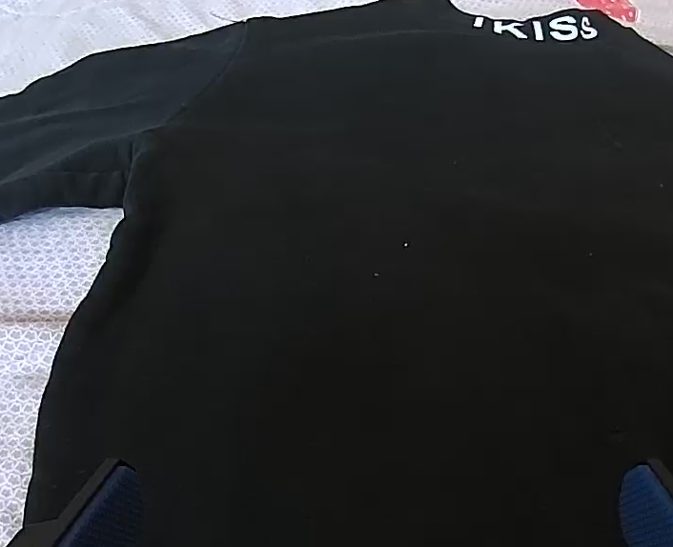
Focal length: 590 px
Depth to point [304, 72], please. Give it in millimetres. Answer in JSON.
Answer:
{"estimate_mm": 308}
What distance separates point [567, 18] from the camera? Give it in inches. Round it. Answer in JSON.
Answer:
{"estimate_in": 14}
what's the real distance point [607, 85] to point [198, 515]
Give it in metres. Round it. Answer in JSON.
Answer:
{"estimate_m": 0.33}
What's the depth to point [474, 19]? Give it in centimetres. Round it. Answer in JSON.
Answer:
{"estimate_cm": 37}
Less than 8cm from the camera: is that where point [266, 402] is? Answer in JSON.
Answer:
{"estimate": false}
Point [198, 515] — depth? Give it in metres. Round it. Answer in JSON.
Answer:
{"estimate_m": 0.15}
